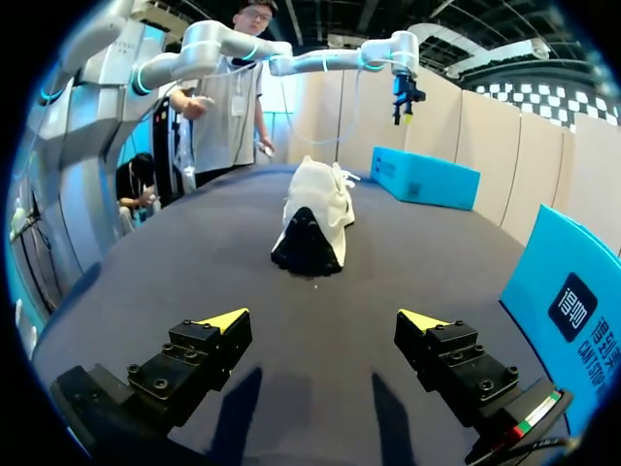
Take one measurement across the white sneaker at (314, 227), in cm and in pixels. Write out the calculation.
Physical size ~ 12.7 cm
Edge pixels: (303, 274), (330, 165)
Size in pixels = sqrt((330 - 303)**2 + (274 - 165)**2) = 112 px
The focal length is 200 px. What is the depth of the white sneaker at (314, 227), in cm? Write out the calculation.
Depth = focal length * physical size / size in pixels = 200 * 12.7 / 112 = 22.7 cm
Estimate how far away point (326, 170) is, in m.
0.20
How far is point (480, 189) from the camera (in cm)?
184.5
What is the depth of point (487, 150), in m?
1.62
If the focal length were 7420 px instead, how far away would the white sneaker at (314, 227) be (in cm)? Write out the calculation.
Depth = focal length * physical size / size in pixels = 7420 * 12.7 / 112 = 841.4 cm
